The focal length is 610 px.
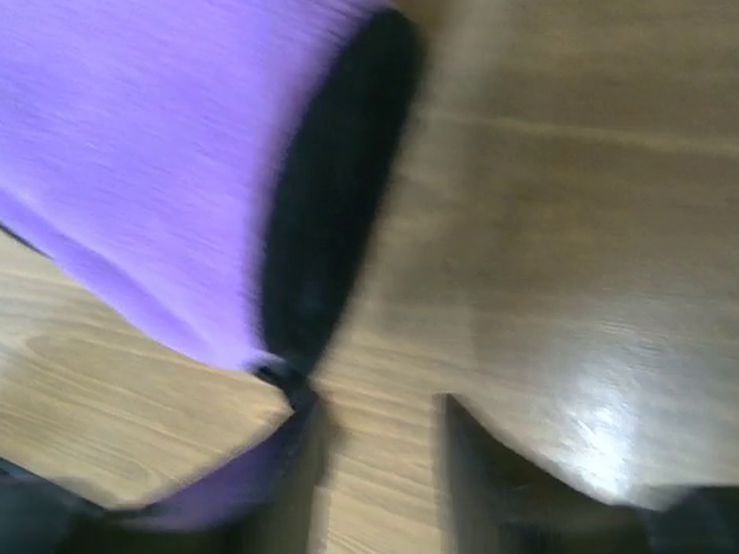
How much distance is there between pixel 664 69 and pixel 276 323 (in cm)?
10.0

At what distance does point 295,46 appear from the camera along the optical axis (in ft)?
0.398

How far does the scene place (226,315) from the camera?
153mm

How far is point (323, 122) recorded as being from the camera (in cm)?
12.9

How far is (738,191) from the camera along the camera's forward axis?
0.107 metres

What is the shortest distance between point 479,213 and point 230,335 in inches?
2.77

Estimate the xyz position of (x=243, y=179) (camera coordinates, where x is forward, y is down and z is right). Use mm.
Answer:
(139, -23, -29)

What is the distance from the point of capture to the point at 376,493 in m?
0.209

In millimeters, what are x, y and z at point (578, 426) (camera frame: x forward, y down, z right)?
(152, 38, 55)

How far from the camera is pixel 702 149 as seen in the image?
106 millimetres

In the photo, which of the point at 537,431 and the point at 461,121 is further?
the point at 537,431

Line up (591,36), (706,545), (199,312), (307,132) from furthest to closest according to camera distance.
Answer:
1. (199,312)
2. (307,132)
3. (591,36)
4. (706,545)

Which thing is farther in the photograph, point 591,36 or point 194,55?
point 194,55

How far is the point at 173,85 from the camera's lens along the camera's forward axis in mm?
138

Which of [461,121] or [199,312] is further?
[199,312]

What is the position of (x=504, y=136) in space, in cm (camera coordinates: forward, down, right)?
(12.1, -2.9, 2.8)

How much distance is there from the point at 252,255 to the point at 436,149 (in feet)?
0.164

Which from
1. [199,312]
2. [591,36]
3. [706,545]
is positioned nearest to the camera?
[706,545]

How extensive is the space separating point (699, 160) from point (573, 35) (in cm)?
3.2

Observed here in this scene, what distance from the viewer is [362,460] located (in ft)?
0.666

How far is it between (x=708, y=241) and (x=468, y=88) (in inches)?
2.21

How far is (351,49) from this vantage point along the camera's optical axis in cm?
12.1
